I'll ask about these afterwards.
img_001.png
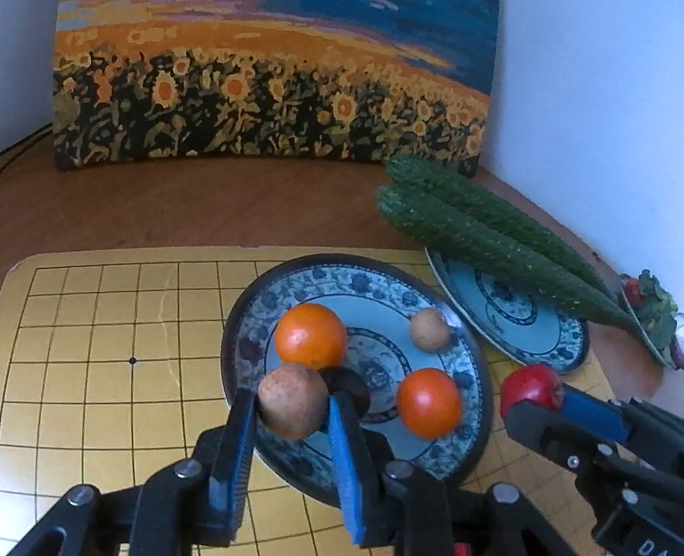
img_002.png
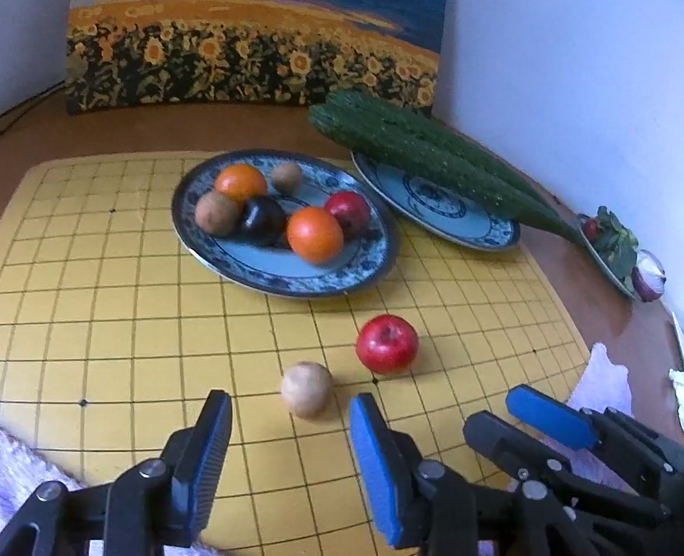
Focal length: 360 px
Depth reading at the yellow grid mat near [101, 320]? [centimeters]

14.6

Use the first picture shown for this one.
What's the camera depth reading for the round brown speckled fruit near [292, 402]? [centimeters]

10.8

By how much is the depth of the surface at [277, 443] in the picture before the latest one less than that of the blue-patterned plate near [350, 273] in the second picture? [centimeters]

7.8

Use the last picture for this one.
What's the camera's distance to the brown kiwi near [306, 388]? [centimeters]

14.0

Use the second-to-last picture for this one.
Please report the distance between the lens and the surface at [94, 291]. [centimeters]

16.2

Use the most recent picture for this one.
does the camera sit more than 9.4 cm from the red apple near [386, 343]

yes

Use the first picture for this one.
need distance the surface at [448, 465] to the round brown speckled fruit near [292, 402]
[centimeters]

9.4

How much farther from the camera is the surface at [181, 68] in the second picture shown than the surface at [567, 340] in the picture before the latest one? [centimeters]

5.9

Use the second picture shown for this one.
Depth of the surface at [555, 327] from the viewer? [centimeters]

26.5

